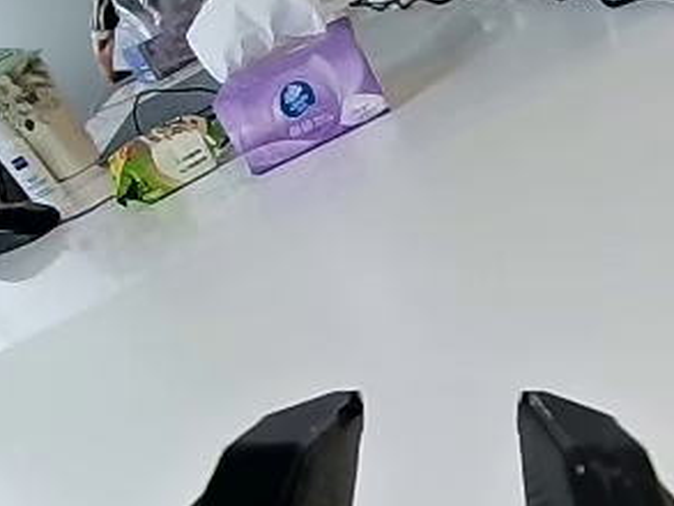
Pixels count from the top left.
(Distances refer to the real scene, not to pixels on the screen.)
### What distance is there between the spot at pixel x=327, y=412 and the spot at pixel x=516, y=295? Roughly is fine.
22 cm

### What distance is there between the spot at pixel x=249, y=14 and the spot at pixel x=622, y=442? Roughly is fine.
62 cm

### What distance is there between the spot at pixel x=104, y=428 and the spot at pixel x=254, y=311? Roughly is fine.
10 cm

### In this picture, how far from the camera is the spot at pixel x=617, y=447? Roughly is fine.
7 cm

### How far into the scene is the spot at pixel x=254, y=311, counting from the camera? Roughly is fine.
41 cm

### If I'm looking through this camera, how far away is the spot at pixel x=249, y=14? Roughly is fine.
65 cm

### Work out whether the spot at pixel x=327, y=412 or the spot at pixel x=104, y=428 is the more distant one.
The spot at pixel x=104, y=428

